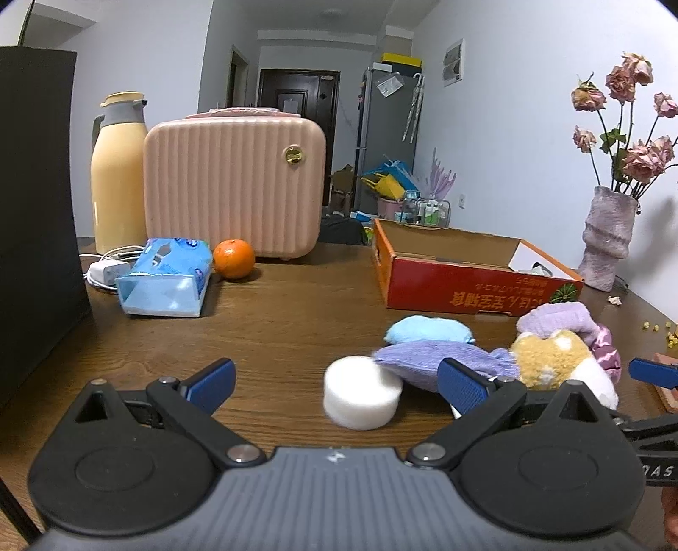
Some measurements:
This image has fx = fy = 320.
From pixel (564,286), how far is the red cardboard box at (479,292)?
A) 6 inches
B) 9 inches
A
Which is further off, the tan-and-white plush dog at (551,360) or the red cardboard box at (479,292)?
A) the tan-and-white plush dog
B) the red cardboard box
B
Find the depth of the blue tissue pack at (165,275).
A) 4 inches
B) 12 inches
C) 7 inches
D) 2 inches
B
